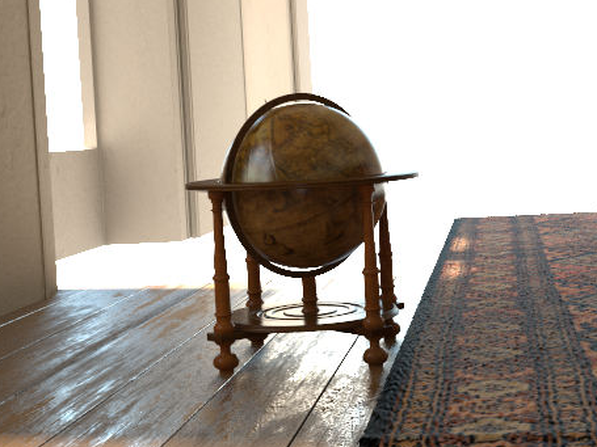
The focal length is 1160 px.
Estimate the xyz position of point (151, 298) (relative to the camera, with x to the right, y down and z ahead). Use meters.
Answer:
(-1.12, 0.57, 9.16)

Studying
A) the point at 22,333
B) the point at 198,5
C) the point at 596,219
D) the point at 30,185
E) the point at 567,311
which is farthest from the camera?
the point at 198,5

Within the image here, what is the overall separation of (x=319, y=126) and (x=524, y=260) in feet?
13.9

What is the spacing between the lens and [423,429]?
465 cm

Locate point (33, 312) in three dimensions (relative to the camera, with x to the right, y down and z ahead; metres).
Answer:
(-1.93, 0.65, 8.83)

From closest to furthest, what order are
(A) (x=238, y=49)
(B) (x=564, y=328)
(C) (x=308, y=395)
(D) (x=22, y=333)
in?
(C) (x=308, y=395) < (B) (x=564, y=328) < (D) (x=22, y=333) < (A) (x=238, y=49)

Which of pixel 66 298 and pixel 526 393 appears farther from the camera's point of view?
pixel 66 298

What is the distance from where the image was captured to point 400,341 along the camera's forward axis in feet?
21.9

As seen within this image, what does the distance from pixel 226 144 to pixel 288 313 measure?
9.61 meters

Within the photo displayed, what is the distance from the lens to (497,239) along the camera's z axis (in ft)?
38.3

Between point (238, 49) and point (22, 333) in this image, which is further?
point (238, 49)

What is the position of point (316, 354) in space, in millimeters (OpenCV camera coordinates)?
(106, 719, 6463)

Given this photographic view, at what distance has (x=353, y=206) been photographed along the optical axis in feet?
19.9

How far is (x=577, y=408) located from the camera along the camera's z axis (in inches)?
189

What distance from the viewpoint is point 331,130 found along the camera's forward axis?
6.09 meters

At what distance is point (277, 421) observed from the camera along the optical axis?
5.05 metres

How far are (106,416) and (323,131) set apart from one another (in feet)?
5.89

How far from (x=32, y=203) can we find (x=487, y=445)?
229 inches

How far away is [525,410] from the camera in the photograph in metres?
4.81

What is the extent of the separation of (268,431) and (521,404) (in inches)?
42.2

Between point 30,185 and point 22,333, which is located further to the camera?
point 30,185

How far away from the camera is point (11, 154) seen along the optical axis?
29.5 feet

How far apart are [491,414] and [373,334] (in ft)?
4.05
